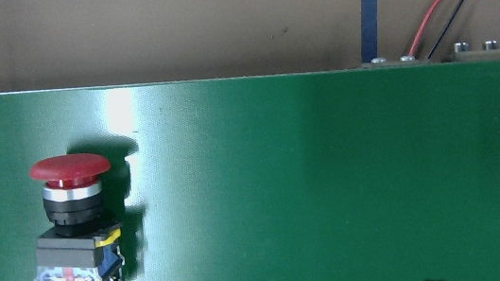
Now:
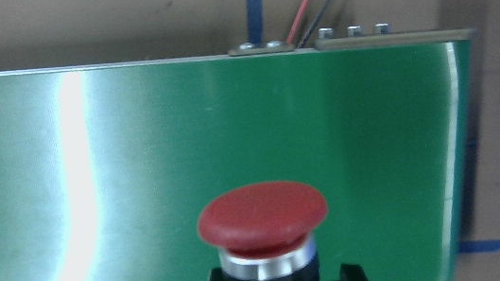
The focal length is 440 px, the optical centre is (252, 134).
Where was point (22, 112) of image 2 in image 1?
[152, 121]
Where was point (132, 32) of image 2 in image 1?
[247, 57]
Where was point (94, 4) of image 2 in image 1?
[212, 30]
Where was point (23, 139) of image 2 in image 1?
[150, 149]
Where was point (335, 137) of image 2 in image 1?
[473, 154]
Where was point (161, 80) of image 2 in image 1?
[291, 91]
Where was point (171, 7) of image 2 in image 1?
[286, 33]
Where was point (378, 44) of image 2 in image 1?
out of view
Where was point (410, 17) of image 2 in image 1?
out of view
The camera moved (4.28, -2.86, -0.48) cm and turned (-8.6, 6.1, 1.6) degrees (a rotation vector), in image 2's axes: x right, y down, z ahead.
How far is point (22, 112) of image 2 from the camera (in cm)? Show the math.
Match in image 1: (152, 121)
Lens distortion: small
Without the rotation = (152, 121) rotated by (8.6, -6.1, -1.6) degrees = (98, 56)
Disparity in x = 98 - 22 = 76 px
Pixels from centre = 98 - 252 = -154 px
Depth = (focal length · move right - pixels from centre · move ahead) / disparity = (440 · 4.28 - (-154) · (-0.48)) / 76 = (1883.2 - 73.92) / 76 = 1809.28 / 76 = 23.8 cm
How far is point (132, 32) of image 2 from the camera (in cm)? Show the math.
Match in image 1: (247, 57)
Lens distortion: small
Without the rotation = (247, 57) rotated by (8.6, -6.1, -1.6) degrees = (196, -13)
Disparity in x = 196 - 132 = 64 px
Pixels from centre = 196 - 252 = -56 px
Depth = (focal length · move right - pixels from centre · move ahead) / disparity = (440 · 4.28 - (-56) · (-0.48)) / 64 = (1883.2 - 26.88) / 64 = 1856.32 / 64 = 29.0 cm
